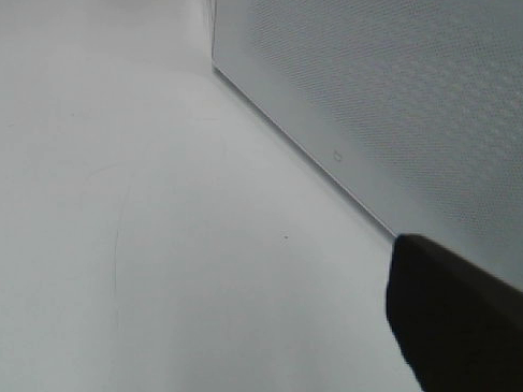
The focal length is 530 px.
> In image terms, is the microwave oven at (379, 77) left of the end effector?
no
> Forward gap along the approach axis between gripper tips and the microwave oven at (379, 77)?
Around 24.4 centimetres forward.
